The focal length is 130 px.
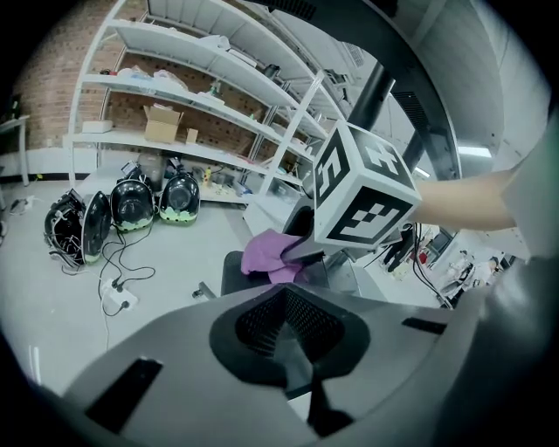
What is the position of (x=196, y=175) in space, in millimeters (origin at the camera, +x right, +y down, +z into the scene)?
(-1019, -546, 1380)

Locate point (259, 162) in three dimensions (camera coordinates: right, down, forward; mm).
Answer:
(-350, -929, 1978)

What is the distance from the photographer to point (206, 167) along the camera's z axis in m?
1.621

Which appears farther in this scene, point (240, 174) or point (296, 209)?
point (240, 174)

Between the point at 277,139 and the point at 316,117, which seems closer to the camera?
the point at 277,139

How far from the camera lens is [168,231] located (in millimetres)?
868

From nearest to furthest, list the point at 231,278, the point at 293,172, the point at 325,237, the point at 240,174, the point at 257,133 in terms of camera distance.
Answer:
the point at 325,237
the point at 231,278
the point at 257,133
the point at 240,174
the point at 293,172

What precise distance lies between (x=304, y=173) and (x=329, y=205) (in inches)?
102.23

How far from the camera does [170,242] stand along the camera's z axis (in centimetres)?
81.4

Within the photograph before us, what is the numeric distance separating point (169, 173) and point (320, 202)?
5.441 feet

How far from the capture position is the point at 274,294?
0.304 ft

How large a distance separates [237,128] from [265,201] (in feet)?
3.781

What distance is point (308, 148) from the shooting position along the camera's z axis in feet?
6.204

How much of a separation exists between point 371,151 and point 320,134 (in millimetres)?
2302

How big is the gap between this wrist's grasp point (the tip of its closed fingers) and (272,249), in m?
0.094

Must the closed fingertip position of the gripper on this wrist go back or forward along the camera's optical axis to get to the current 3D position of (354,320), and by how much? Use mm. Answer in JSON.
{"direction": "back", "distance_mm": 55}

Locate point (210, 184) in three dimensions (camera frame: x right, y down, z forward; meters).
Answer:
(-0.856, -0.438, 1.433)

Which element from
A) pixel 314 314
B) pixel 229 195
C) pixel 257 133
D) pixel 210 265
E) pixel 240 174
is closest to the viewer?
pixel 314 314

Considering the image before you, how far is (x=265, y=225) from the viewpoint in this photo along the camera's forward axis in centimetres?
125.8

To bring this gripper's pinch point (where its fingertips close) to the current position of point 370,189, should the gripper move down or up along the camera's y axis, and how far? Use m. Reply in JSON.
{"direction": "up", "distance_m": 0.072}

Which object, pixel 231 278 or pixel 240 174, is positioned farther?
pixel 240 174

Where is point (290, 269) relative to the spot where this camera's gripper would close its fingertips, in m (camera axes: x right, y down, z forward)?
(0.007, 0.029, 0.107)

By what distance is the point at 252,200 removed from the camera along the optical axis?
137.8 centimetres

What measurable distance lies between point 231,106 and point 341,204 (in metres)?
2.050

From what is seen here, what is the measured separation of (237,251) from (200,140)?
184.0cm

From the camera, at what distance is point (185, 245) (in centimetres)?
86.6

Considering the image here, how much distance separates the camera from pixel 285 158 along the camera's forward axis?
7.802 ft
